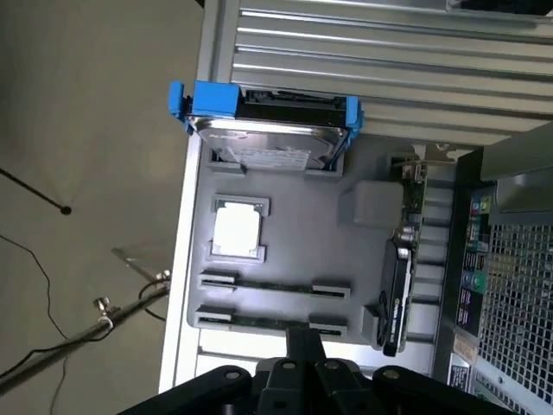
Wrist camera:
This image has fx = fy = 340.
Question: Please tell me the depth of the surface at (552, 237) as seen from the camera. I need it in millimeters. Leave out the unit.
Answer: 222

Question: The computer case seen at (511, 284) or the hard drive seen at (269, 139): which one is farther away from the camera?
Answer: computer case

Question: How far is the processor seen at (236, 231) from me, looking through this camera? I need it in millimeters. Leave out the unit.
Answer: 334

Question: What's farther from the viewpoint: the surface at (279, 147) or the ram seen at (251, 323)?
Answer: ram seen at (251, 323)

